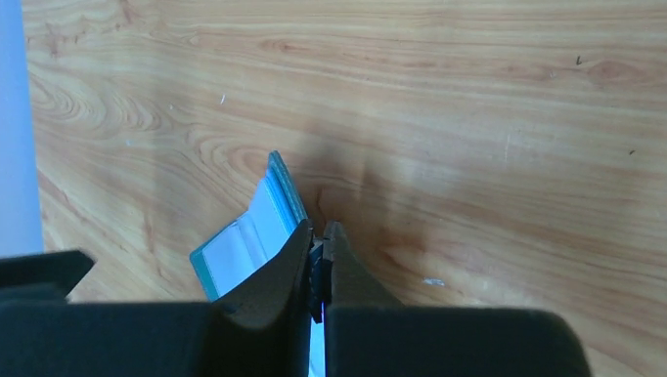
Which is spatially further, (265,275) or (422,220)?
(422,220)

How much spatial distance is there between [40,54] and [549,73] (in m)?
0.55

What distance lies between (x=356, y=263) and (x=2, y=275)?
23.1 cm

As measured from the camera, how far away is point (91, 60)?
0.38m

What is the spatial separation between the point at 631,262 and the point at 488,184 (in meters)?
0.05

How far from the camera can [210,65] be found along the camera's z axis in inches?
10.24

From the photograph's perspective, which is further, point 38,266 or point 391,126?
point 38,266

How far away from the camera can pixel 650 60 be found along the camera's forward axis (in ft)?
0.38

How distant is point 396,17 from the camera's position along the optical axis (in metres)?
0.17

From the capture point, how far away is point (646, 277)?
126 millimetres

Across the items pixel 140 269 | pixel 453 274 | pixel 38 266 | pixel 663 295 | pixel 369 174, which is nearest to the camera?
pixel 663 295

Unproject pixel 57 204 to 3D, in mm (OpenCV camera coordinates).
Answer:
(-341, 20, 520)

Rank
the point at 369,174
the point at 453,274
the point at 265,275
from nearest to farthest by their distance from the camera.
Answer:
1. the point at 265,275
2. the point at 453,274
3. the point at 369,174

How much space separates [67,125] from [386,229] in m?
0.42

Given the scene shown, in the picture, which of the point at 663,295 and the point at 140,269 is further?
the point at 140,269

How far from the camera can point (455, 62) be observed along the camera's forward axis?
155 mm

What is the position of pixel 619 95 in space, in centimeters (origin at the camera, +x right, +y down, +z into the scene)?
(8.6, -2.8, 12.3)

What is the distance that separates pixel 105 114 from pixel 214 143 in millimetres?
177

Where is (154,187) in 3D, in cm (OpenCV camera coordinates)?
(-14.3, -0.1, 33.7)

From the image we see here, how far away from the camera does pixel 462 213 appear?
16.3 centimetres

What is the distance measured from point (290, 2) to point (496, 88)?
114mm

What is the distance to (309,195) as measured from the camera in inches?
8.61

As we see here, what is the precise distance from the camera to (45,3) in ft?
1.47
